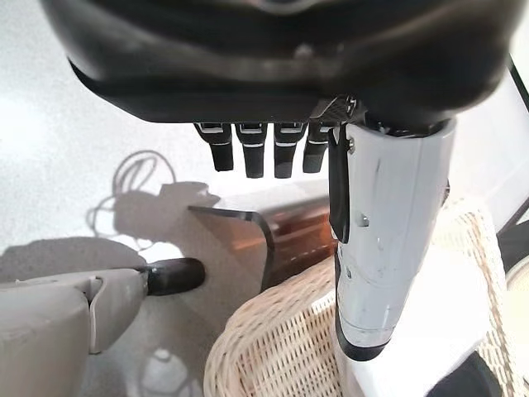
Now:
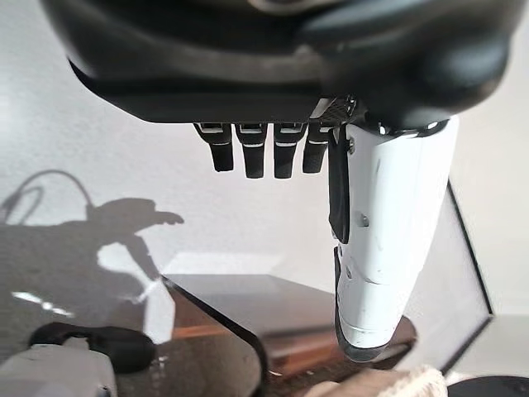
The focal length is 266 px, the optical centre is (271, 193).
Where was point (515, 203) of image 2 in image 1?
out of view
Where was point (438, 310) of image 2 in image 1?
[491, 175]
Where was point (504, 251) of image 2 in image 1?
out of view
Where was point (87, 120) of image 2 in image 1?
[58, 76]
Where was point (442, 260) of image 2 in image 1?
[491, 121]
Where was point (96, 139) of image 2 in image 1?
[75, 93]
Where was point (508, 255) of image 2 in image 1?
out of view
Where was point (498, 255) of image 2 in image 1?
out of view
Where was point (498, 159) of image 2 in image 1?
out of view
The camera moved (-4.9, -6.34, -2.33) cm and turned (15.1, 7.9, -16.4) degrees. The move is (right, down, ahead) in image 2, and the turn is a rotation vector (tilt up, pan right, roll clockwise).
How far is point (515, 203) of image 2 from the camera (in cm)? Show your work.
Match in image 1: out of view, so can't triangulate
Depth by eye ~ 137.6 cm
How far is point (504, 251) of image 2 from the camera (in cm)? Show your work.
Match in image 1: out of view, so can't triangulate
Depth by eye ~ 151.6 cm
